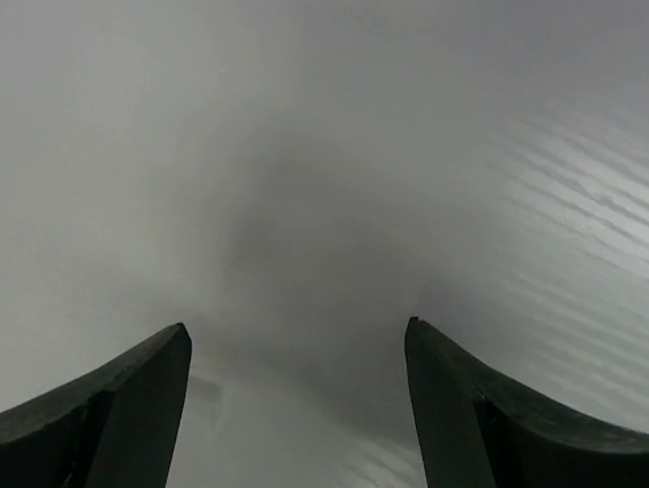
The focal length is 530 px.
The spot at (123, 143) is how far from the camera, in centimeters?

Roughly 17.7 cm from the viewpoint.

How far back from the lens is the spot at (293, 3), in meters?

About 0.158 m from the camera.

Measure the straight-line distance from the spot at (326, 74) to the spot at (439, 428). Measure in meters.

0.103 m

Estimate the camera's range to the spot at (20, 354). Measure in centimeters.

Maybe 19.5 cm.

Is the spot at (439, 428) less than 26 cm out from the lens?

Yes

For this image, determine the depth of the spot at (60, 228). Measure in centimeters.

18.7 cm, roughly.

